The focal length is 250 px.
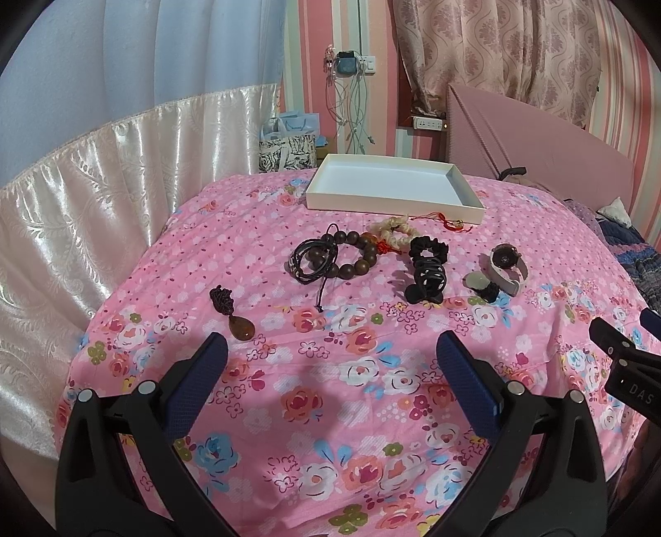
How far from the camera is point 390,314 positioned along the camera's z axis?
0.270 meters

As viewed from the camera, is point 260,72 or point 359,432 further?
point 260,72

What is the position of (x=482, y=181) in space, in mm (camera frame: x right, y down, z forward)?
(399, -214, 558)

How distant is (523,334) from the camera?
226 mm

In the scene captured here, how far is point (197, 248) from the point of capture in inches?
14.85

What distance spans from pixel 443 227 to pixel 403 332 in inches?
9.20

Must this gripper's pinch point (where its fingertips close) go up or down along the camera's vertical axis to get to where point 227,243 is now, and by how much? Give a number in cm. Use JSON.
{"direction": "up", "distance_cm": 6.4}

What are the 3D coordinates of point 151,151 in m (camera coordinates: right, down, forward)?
(-0.326, -0.204, 0.350)

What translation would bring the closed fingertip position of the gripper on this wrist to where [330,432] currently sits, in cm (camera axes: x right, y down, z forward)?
(0.0, 10.3, 4.4)

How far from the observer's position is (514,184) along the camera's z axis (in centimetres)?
57.8

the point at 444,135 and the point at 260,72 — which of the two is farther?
the point at 444,135

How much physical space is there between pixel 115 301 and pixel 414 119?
126.1cm

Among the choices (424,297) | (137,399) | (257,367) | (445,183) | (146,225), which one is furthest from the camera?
(445,183)

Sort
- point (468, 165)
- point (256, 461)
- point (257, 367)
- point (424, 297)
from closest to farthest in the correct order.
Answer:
1. point (256, 461)
2. point (257, 367)
3. point (424, 297)
4. point (468, 165)

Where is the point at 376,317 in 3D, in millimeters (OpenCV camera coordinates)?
(50, 58, 269)

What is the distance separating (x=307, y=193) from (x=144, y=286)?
309mm

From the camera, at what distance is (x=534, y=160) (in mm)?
954

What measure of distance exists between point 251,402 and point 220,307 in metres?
0.117

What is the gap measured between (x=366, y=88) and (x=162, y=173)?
0.967 meters

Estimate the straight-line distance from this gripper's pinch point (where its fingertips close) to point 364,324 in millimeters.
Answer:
140

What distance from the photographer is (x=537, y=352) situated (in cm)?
20.4

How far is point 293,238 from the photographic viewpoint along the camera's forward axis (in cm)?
37.8

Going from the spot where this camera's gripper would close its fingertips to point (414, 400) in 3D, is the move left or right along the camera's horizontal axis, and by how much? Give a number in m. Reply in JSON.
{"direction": "right", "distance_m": 0.074}

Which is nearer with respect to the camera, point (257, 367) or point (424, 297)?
point (257, 367)

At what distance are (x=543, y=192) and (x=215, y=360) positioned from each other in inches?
34.88

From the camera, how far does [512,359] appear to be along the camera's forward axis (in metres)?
0.205

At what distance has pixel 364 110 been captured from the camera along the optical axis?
3.416ft
